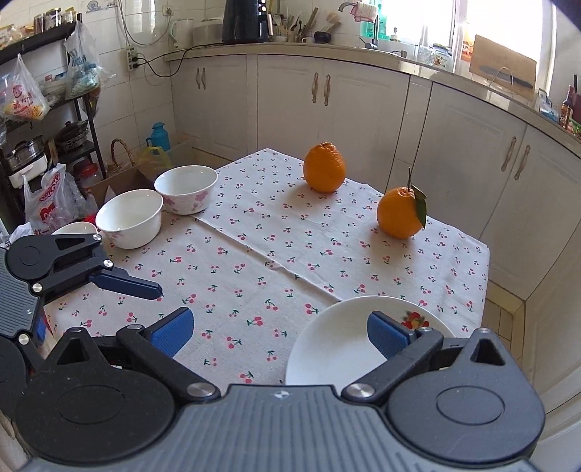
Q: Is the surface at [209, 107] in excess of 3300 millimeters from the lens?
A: nope
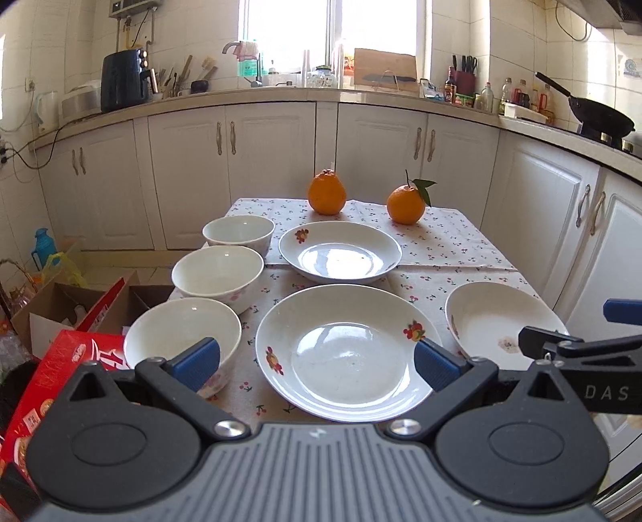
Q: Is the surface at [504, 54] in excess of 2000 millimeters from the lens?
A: nope
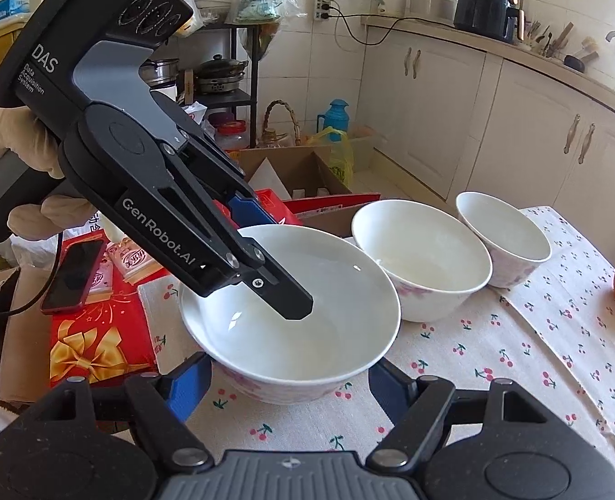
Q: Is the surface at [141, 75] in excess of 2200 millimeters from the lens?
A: nope
